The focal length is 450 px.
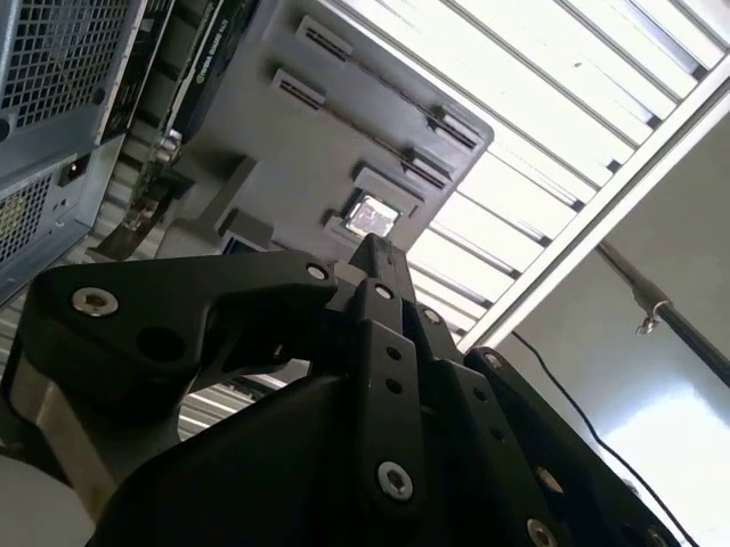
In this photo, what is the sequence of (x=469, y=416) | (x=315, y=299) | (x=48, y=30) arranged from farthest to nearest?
(x=48, y=30), (x=315, y=299), (x=469, y=416)

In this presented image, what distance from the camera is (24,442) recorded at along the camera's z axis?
0.235 ft

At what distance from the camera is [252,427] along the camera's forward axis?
6.9 cm

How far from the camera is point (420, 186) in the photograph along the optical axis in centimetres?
35.2

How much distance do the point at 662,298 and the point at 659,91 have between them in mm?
284

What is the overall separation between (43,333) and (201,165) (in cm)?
30.6

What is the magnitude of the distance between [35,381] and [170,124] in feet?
0.735

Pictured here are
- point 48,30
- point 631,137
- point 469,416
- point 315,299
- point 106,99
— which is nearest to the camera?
point 469,416

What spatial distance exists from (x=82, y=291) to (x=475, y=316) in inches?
15.47

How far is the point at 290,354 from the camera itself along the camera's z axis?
10.8 centimetres

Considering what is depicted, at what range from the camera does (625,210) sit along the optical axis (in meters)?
0.372

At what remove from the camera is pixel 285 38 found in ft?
0.979

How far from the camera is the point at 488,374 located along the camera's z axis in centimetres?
10.9

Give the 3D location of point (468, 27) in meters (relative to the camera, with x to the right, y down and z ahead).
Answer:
(0.071, -0.166, 0.303)

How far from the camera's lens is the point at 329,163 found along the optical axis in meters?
0.344

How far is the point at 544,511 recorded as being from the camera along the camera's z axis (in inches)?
2.69

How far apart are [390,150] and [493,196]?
0.314 feet

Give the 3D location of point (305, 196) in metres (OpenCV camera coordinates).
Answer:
(-0.047, -0.061, 0.358)

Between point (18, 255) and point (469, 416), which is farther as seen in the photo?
point (18, 255)

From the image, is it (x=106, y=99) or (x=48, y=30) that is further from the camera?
(x=106, y=99)

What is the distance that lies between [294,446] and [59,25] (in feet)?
0.707

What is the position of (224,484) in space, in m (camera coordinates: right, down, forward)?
(-0.018, 0.028, 0.058)

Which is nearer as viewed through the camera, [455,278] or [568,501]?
[568,501]
